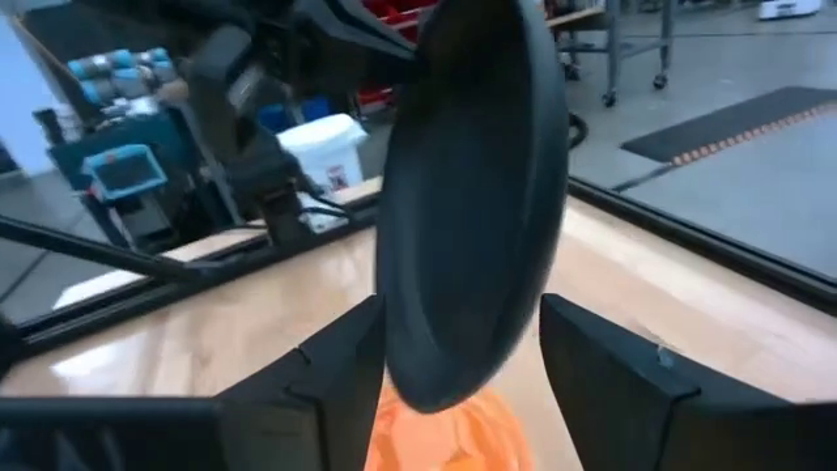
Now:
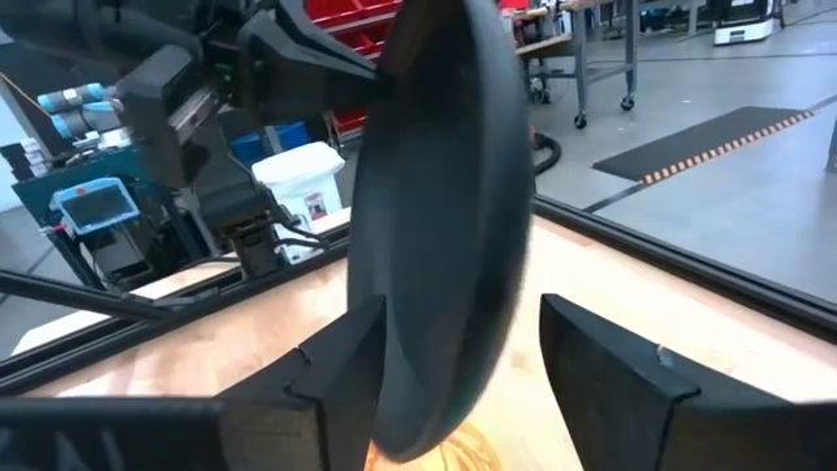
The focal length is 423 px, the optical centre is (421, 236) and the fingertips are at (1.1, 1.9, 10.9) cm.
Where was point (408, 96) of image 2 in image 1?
[446, 78]
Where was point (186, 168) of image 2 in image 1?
[238, 140]
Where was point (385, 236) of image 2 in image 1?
[415, 217]
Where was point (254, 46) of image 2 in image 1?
[303, 25]
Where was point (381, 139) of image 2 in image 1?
[414, 120]
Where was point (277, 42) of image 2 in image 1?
[324, 21]
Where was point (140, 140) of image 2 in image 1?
[168, 109]
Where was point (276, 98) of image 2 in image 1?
[320, 75]
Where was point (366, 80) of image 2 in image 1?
[406, 61]
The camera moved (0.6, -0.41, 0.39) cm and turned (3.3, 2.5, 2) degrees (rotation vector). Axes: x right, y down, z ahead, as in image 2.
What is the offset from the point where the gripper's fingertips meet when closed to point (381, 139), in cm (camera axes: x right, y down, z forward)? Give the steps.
Same point in image 1: (414, 120)
Lens distortion: small
Corrected for the turn = (414, 120) rotated by (-3.3, -2.5, -2) degrees = (392, 146)
Disparity in x = 392 - 381 = 11 px
Pixels from centre = 392 - 421 = -29 px
Depth = (focal length · move right - pixels from centre · move ahead) / disparity = (423 · 0.6 - (-29) · 0.39) / 11 = (253.8 - (-11.31)) / 11 = 265.11 / 11 = 24.1 cm
Right of the camera = (x - centre x) · depth / focal length = (381 - 421) · 24.1 / 423 = -2.3 cm
Down from the camera = (y - centre y) · depth / focal length = (139 - 236) · 24.1 / 423 = -5.5 cm
From the fingertips = (right, down, depth) - fingertips = (-2.3, -5.5, 24.1) - (1.1, 1.9, 10.9) = (-3.4, -7.4, 13.2) cm
If I closed now, would that point be between the fingertips? no
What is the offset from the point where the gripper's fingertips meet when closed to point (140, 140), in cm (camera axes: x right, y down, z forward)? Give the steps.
Same point in image 1: (168, 109)
Lens distortion: small
Corrected for the turn = (168, 109) rotated by (-3.3, -2.5, -2) degrees = (142, 141)
Disparity in x = 142 - 140 = 2 px, too small to triangulate
Estimated depth ≈ 17.9 cm
Right of the camera = (x - centre x) · depth / focal length = (140 - 421) · 17.9 / 423 = -11.9 cm
Down from the camera = (y - centre y) · depth / focal length = (140 - 236) · 17.9 / 423 = -4.1 cm
From the fingertips = (right, down, depth) - fingertips = (-11.9, -4.1, 17.9) - (1.1, 1.9, 10.9) = (-13.0, -6.0, 7.0) cm
If I closed now, would that point be between the fingertips? no
